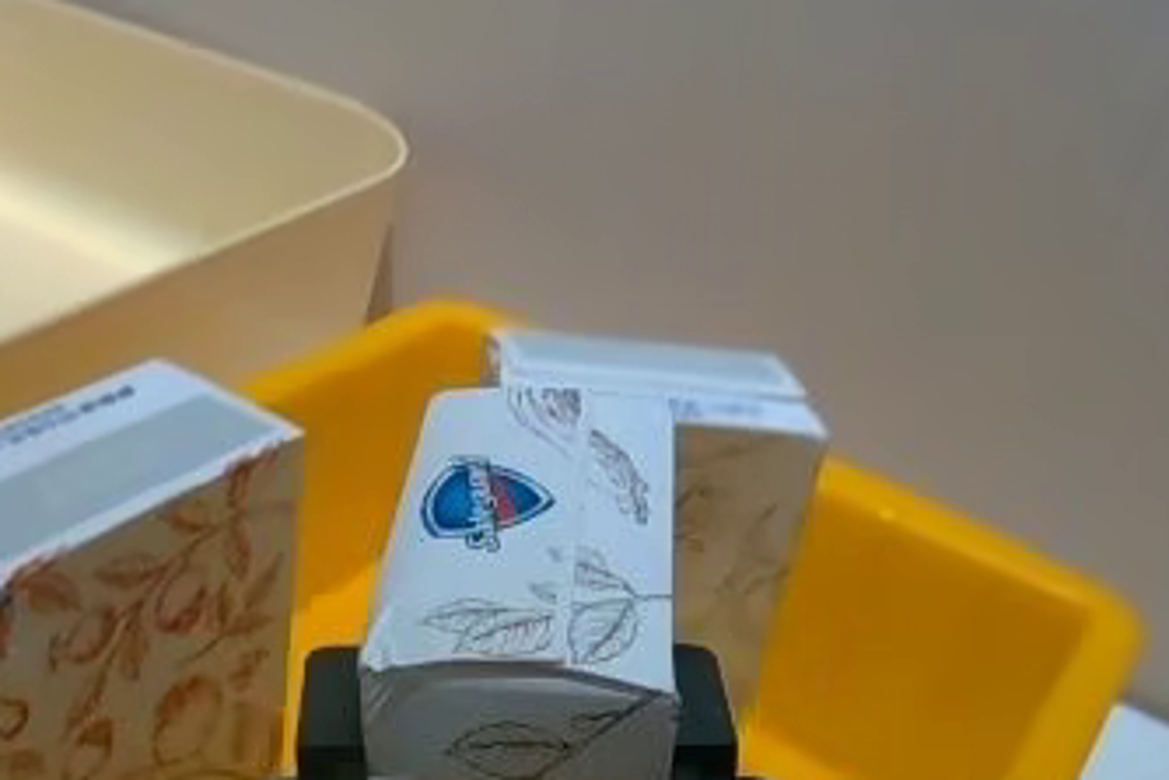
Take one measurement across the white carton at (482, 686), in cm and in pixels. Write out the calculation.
True size ≈ 3.3 cm
Opposite edges: (362, 688), (670, 684)
Size in the image = √((670 - 362)² + (688 - 684)²) = 308 px
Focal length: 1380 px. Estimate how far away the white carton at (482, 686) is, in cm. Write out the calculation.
Depth = focal length · true size / size in the image = 1380 · 3.3 / 308 = 14.8 cm
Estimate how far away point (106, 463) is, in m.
0.205
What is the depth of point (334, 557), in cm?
34.1
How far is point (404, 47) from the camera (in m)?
0.438
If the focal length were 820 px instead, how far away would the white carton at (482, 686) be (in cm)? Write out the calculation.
Depth = focal length · true size / size in the image = 820 · 3.3 / 308 = 8.8 cm
